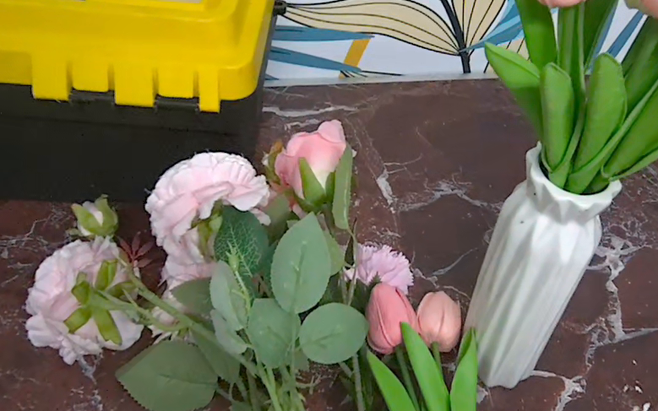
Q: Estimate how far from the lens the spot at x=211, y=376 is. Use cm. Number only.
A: 40.8
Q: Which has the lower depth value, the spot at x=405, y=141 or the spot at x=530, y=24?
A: spot at x=530, y=24
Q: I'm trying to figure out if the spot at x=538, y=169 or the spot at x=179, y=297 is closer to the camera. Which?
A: spot at x=538, y=169
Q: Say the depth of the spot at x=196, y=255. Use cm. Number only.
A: 39.6
